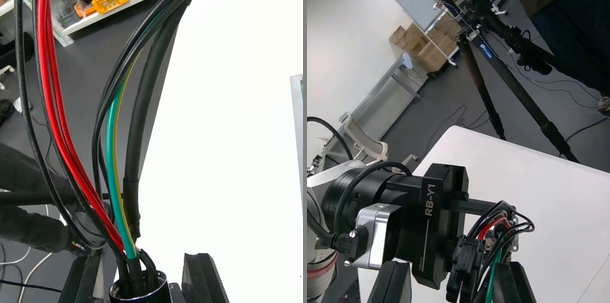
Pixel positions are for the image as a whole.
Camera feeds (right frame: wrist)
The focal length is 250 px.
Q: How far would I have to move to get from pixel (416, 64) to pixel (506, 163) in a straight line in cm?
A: ~463.0 centimetres.
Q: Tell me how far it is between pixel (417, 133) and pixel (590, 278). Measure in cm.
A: ~351.8 centimetres.
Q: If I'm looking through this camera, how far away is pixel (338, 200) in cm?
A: ~26.7 centimetres.
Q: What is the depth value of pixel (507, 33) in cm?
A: ~79.0 centimetres.
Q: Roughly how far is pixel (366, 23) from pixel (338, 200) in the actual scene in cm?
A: ~486.5 centimetres.
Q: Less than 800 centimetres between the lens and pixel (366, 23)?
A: Yes.
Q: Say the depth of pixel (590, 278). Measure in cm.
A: ~40.6 centimetres.
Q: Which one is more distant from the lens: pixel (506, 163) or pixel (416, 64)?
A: Pixel (416, 64).
